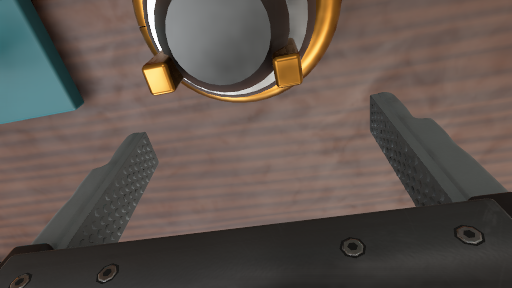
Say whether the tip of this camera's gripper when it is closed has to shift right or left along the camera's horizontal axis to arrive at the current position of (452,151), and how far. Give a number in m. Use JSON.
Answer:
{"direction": "right", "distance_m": 0.061}

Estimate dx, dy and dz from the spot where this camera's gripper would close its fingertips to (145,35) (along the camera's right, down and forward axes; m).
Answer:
(-0.071, -0.063, 0.041)

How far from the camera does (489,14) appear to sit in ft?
0.796

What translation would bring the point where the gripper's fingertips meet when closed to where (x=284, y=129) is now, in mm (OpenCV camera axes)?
(28, -8, 149)

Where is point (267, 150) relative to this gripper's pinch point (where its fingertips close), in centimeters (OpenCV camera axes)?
(1.2, 1.3, 16.2)

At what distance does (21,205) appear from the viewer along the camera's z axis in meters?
0.364

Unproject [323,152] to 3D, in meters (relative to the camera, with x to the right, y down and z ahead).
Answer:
(0.070, 0.009, 0.314)

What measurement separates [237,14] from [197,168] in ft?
0.780

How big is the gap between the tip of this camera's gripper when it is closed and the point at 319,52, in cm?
8.0

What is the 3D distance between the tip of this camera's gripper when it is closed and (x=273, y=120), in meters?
0.146

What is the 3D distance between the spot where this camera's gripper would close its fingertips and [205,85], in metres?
0.036

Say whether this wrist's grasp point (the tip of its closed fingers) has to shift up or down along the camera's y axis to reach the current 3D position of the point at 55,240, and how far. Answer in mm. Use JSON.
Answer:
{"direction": "down", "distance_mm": 37}

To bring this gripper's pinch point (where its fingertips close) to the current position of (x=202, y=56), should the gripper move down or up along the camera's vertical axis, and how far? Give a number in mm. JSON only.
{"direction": "up", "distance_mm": 28}

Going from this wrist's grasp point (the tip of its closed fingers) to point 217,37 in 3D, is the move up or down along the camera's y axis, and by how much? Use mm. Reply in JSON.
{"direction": "up", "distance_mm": 34}

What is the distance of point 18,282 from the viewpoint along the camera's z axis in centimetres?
6.5

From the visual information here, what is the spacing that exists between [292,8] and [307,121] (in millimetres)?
165

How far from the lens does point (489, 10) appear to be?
24.1 centimetres

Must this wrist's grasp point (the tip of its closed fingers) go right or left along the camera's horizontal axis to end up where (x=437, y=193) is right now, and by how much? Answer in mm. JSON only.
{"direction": "right", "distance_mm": 51}

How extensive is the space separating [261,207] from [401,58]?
21.4cm

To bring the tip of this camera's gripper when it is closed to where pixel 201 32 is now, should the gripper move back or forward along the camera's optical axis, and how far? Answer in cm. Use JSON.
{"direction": "back", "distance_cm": 3.8}
